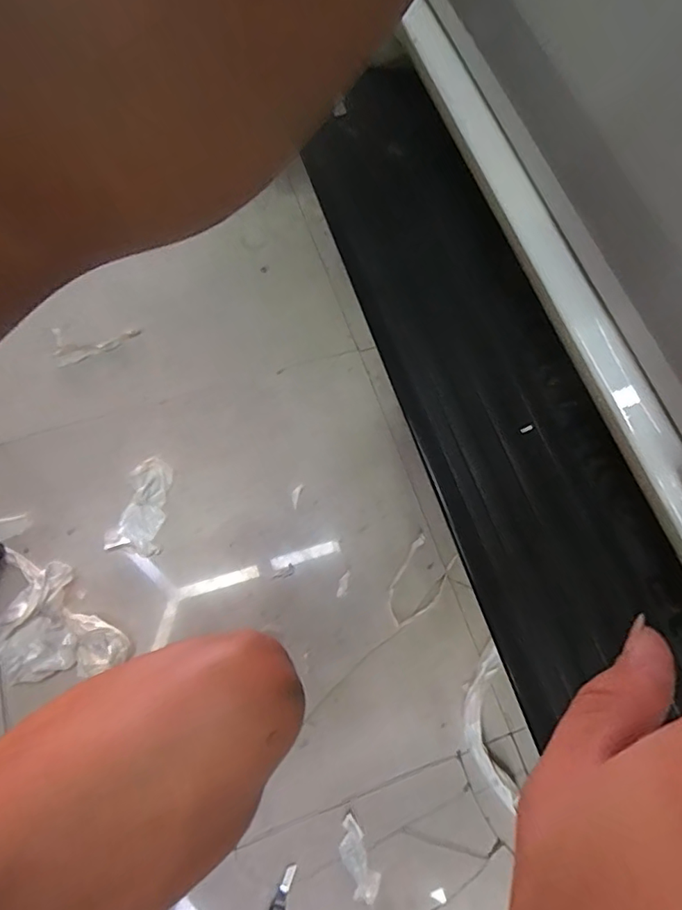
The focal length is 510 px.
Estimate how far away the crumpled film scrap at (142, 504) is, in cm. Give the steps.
Edge pixels: (156, 457), (137, 554)
Physical size ≈ 14.3 cm
Apparent size = sqrt((156 - 137)^2 + (554 - 457)^2) = 99 px
Distance = focal length * physical size / apparent size = 510 * 14.3 / 99 = 73.7 cm
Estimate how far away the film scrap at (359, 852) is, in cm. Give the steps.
Edge pixels: (345, 816), (373, 903)
Physical size ≈ 10.9 cm
Apparent size = sqrt((373 - 345)^2 + (903 - 816)^2) = 91 px
Distance = focal length * physical size / apparent size = 510 * 10.9 / 91 = 61.1 cm
